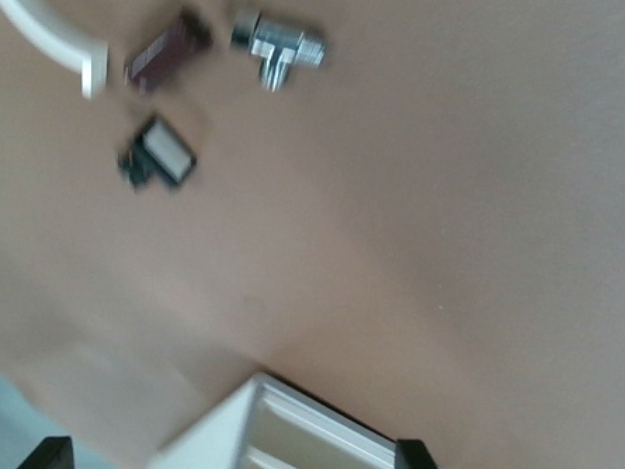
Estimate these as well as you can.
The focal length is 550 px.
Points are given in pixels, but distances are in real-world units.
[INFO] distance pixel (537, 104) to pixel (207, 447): 19.1 in
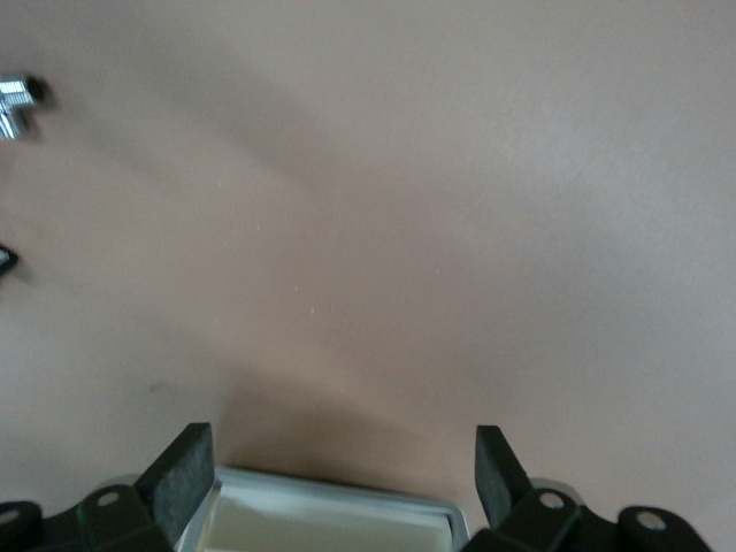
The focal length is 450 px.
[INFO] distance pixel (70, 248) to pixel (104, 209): 1.9 in
